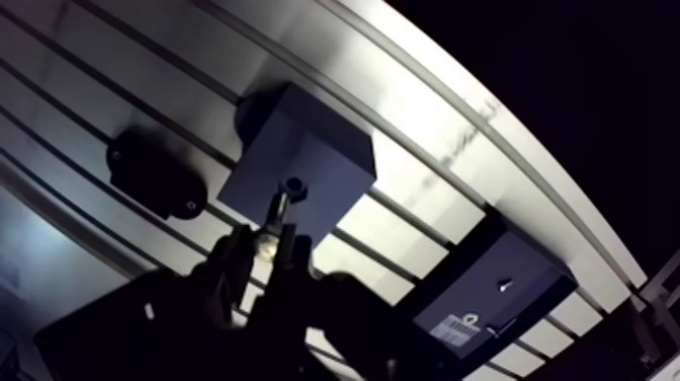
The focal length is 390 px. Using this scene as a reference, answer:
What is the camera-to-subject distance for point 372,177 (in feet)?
0.77

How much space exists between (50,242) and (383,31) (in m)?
0.41

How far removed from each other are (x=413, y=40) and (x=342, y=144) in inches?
3.70

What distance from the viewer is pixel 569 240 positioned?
33.5 cm

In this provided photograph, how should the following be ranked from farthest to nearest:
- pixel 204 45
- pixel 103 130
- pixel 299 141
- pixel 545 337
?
pixel 545 337 → pixel 103 130 → pixel 204 45 → pixel 299 141

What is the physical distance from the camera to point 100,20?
24.7 cm

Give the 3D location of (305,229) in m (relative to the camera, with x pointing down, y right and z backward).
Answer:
(0.019, -0.020, -0.254)

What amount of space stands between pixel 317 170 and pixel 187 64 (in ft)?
0.47

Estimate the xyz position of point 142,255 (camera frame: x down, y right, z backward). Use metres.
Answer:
(0.058, -0.205, -0.371)

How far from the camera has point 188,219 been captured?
325mm

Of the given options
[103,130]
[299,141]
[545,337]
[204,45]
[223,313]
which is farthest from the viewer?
[545,337]

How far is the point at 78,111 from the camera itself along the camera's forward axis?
0.943 feet

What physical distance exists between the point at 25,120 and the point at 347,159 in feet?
1.08

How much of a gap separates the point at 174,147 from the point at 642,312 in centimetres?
256.7

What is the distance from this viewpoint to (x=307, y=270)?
13.9 cm

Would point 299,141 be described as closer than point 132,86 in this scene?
Yes

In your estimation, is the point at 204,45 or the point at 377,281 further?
the point at 377,281

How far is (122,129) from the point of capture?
0.972ft

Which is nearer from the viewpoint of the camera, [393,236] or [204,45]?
[204,45]

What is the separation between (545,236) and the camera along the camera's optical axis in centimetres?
33.4

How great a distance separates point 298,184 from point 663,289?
2505 millimetres

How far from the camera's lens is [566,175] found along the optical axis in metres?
0.30

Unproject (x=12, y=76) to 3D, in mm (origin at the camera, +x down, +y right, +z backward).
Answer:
(-122, -318, -267)
